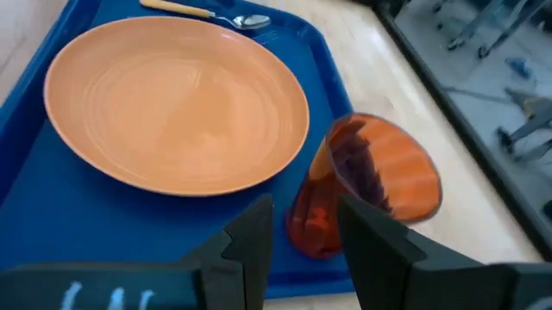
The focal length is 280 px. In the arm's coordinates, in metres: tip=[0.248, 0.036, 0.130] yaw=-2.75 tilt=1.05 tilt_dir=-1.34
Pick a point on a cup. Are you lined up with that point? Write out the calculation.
Cup: at (373, 164)
Spot straight below the gripper: (242, 288)
Gap right in the picture ≈ 0.081 m
Gap up in the picture ≈ 0.076 m
Picture right, in the arm's axes = (cos(yaw), sin(yaw)) = (cos(-2.75), sin(-2.75)) = (-0.924, -0.382)
Picture up, in the arm's axes = (-sin(yaw), cos(yaw)) = (0.382, -0.924)
Move = gap right × picture right + gap up × picture up = 0.081 × (-0.924, -0.382) + 0.076 × (0.382, -0.924) = (-0.046, -0.101) m
Goal = tip + move = (0.248, 0.036) + (-0.046, -0.101) = (0.202, -0.065) m
Length of the move = √((-0.046)² + (-0.101)²) = 0.111 m
Lined up (within 0.02 m)? 0.111 ≥ 0.02, so no
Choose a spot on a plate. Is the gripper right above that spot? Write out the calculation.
Plate: at (177, 108)
Spot straight below the gripper: (242, 288)
Gap right in the picture ≈ -0.087 m
Gap up in the picture ≈ 0.172 m
Picture right, in the arm's axes = (cos(yaw), sin(yaw)) = (cos(-2.75), sin(-2.75)) = (-0.924, -0.382)
Picture up, in the arm's axes = (-sin(yaw), cos(yaw)) = (0.382, -0.924)
Move = gap right × picture right + gap up × picture up = -0.087 × (-0.924, -0.382) + 0.172 × (0.382, -0.924) = (0.146, -0.126) m
Goal = tip + move = (0.248, 0.036) + (0.146, -0.126) = (0.394, -0.090) m
Length of the move = √(0.146² + (-0.126)²) = 0.193 m
Lined up (within 0.02 m)? 0.193 ≥ 0.02, so no
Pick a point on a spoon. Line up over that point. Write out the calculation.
Spoon: at (246, 21)
Spot straight below the gripper: (242, 288)
Gap right in the picture ≈ -0.029 m
Gap up in the picture ≈ 0.382 m
Picture right, in the arm's axes = (cos(yaw), sin(yaw)) = (cos(-2.75), sin(-2.75)) = (-0.924, -0.382)
Picture up, in the arm's axes = (-sin(yaw), cos(yaw)) = (0.382, -0.924)
Move = gap right × picture right + gap up × picture up = -0.029 × (-0.924, -0.382) + 0.382 × (0.382, -0.924) = (0.173, -0.342) m
Goal = tip + move = (0.248, 0.036) + (0.173, -0.342) = (0.421, -0.306) m
Length of the move = √(0.173² + (-0.342)²) = 0.383 m
Lined up before moving (within 0.02 m)? 0.383 ≥ 0.02, so no
